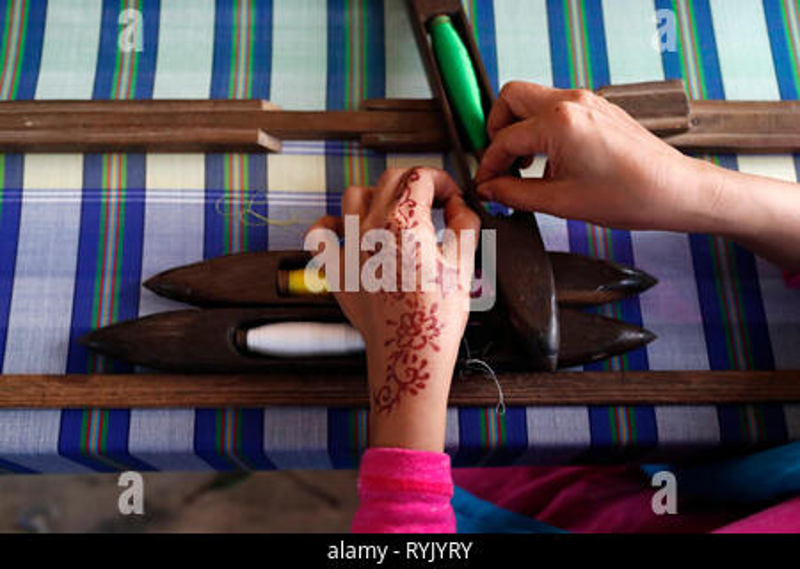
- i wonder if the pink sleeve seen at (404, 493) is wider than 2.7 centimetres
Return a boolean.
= True
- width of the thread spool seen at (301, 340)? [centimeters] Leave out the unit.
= 2.6
